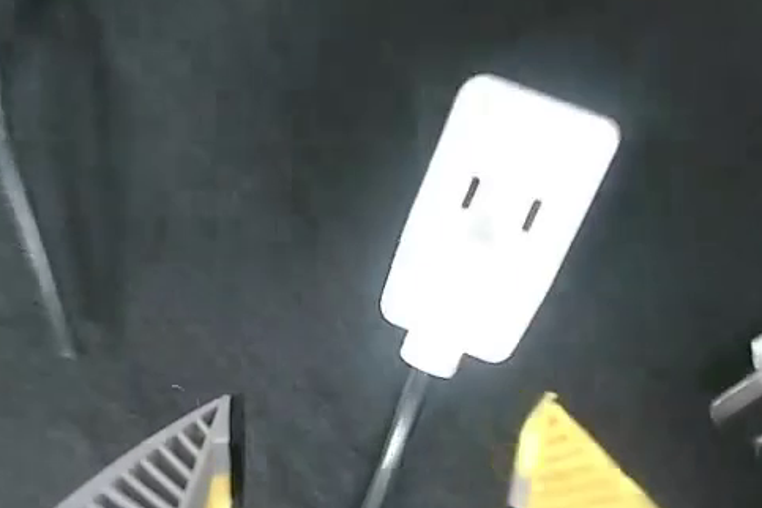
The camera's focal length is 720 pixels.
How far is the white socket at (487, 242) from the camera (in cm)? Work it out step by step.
True size ≈ 6.0 cm
Opposite edges: (435, 375), (546, 96)
Size in pixels = √((546 - 435)² + (375 - 96)²) = 300 px
Depth = focal length · true size / size in pixels = 720 · 6.0 / 300 = 14.4 cm
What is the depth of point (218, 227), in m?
0.164
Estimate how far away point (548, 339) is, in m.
0.160
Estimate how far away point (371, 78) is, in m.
0.151
